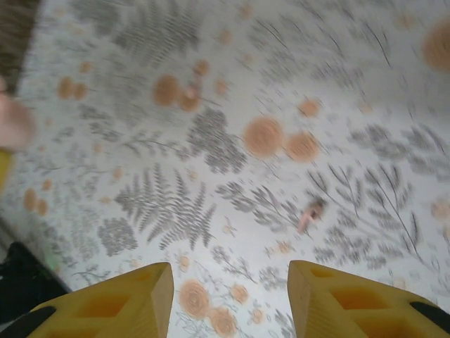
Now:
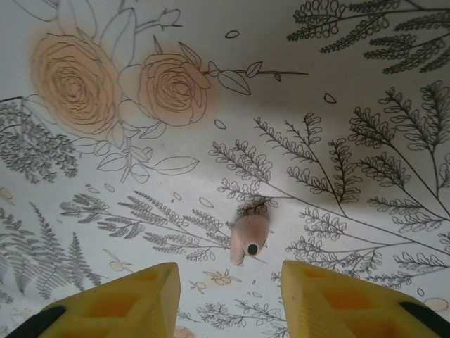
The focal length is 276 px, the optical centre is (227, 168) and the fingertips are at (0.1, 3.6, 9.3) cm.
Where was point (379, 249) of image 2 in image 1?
[371, 239]
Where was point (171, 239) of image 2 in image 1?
[267, 216]
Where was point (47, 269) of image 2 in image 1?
[180, 225]
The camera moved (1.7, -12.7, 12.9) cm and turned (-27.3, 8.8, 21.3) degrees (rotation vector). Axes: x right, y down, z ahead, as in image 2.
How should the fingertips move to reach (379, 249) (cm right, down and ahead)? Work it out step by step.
Same point in image 1: (371, 239)
Lens distortion: small
Corrected for the turn = (371, 239) rotated by (27.3, -8.8, -21.3) degrees = (316, 59)
Parallax in y = 59 - 249 = -190 px
Pixels from centre = 59 - 168 = -109 px
Depth = (focal length * move down - pixels from centre * move ahead) / parallax = (276 * (-12.7) - (-109) * 12.9) / (-190) = (-3505.2 - (-1406.1)) / (-190) = -2099.1 / (-190) = 11.0 cm
Right of the camera = (x - centre x) * depth / focal length = (379 - 227) * 11.0 / 276 = 6.1 cm
Down from the camera = (y - centre y) * depth / focal length = (249 - 168) * 11.0 / 276 = 3.2 cm
From the fingertips = (right, down, depth) - fingertips = (6.1, 3.2, 11.0) - (0.1, 3.6, 9.3) = (6.0, -0.4, 1.7) cm
If I closed now, would that point be between the fingertips? no
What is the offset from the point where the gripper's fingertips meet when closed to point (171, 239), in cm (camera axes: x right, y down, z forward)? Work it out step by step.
Same point in image 1: (267, 216)
Lens distortion: small
Corrected for the turn = (267, 216) rotated by (27.3, -8.8, -21.3) degrees = (215, 74)
Parallax in y = 74 - 239 = -165 px
Pixels from centre = 74 - 168 = -94 px
Depth = (focal length * move down - pixels from centre * move ahead) / parallax = (276 * (-12.7) - (-94) * 12.9) / (-165) = (-3505.2 - (-1212.6)) / (-165) = -2292.6 / (-165) = 13.9 cm
Right of the camera = (x - centre x) * depth / focal length = (171 - 227) * 13.9 / 276 = -2.8 cm
Down from the camera = (y - centre y) * depth / focal length = (239 - 168) * 13.9 / 276 = 3.6 cm
From the fingertips = (right, down, depth) - fingertips = (-2.8, 3.6, 13.9) - (0.1, 3.6, 9.3) = (-2.9, 0.0, 4.6) cm
If I closed now, would that point be between the fingertips? no
